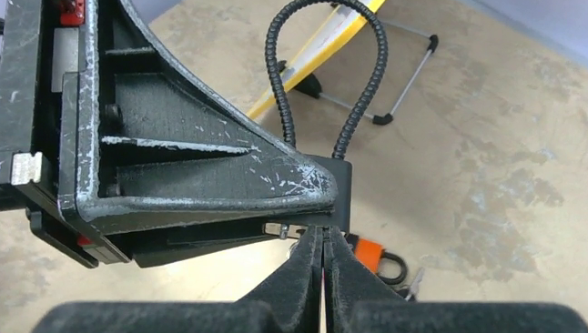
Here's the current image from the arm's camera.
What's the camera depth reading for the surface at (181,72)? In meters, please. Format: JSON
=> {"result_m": 0.147}
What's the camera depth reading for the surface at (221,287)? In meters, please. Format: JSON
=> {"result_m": 0.418}
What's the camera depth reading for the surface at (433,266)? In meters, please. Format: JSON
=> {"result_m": 0.391}
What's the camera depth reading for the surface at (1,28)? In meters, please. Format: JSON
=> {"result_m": 0.153}
